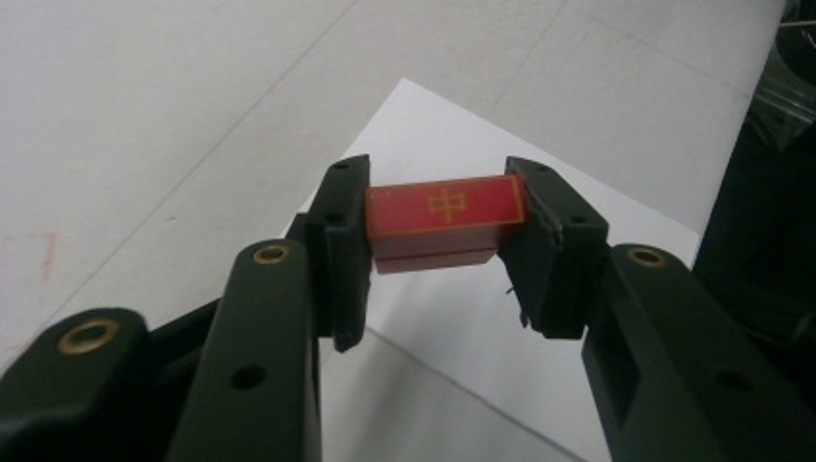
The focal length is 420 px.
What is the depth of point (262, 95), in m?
0.19
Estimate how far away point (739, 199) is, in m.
0.22
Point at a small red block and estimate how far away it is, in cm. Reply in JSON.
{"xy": [445, 220], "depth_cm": 9.1}
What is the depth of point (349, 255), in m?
0.08
